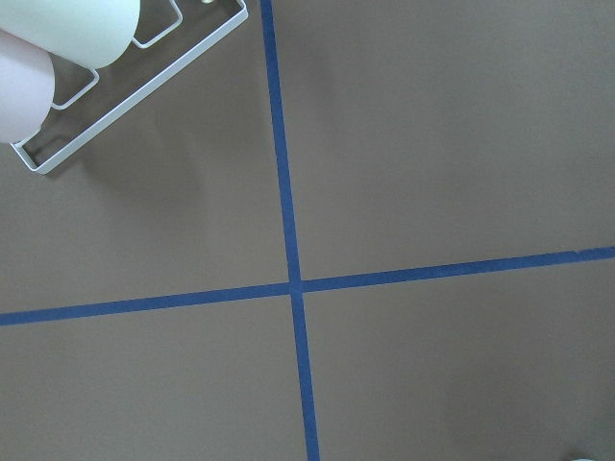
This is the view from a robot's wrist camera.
Q1. What's the distance to the surface at 57,226 from the camera position? Tell me briefly.
A1. Close to 381 mm.

Q2. For the log: distance between the surface at 450,430 and the surface at 361,140? Tell me briefly.
A2. Around 250 mm, point to point.

Q3. How far does the surface at 533,293 lie from the point of view of this shot? Tell me briefly.
A3. Roughly 368 mm.

Q4. The surface at 574,275 — depth? Answer in a sentence.
A4. I'd estimate 369 mm.

Q5. Is the surface at 361,140 in excess of 200 mm from the lens?
A5. yep

